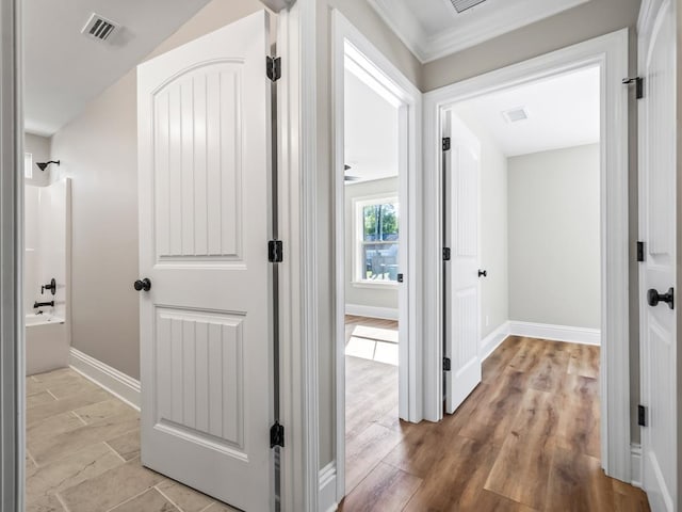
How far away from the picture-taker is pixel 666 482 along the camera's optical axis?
1.14 m

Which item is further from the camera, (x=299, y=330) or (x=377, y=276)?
(x=377, y=276)

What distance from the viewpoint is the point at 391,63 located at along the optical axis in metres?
1.94

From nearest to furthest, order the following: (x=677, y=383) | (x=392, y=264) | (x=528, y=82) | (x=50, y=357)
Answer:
(x=677, y=383) < (x=528, y=82) < (x=50, y=357) < (x=392, y=264)

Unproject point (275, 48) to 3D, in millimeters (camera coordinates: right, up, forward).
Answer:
(-273, 863, 1394)

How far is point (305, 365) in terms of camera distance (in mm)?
1318

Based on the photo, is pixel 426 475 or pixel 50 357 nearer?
pixel 426 475

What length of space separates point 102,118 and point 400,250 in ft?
9.05

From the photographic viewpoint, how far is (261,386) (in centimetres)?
136

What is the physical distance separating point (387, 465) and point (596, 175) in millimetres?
4359

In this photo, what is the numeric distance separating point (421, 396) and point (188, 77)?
2.28 m

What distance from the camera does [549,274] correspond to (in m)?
4.46

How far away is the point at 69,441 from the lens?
6.64 ft

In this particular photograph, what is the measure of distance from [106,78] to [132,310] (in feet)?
6.23

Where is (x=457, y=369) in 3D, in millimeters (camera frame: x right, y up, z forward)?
(849, -825, 2434)

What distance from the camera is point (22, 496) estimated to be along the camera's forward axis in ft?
1.95

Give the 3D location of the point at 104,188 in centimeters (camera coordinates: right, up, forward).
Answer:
(-195, 56, 276)

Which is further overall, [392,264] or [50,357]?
[392,264]

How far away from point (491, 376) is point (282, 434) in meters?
2.43

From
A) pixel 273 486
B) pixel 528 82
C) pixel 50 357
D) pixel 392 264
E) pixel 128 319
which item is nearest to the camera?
pixel 273 486

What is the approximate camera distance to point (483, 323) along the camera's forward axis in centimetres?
368

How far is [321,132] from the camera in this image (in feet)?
4.77

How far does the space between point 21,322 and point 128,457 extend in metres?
1.71
